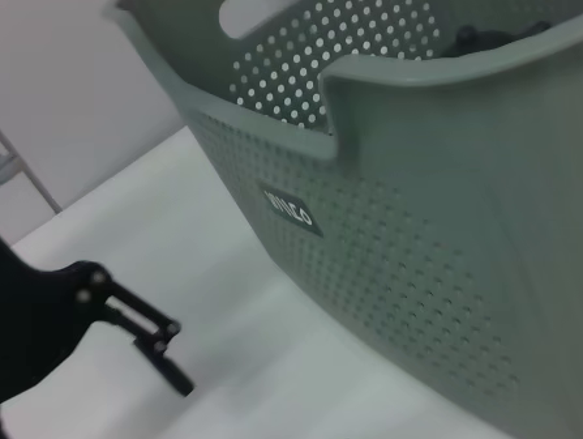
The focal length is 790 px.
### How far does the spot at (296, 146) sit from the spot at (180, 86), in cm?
Approximately 13.2 centimeters

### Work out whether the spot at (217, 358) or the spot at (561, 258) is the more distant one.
The spot at (217, 358)

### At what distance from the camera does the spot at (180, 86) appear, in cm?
Approximately 40.2 centimeters

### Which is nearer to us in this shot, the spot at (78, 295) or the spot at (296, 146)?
The spot at (296, 146)

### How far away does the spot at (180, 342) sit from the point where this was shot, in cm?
Approximately 51.5 centimeters

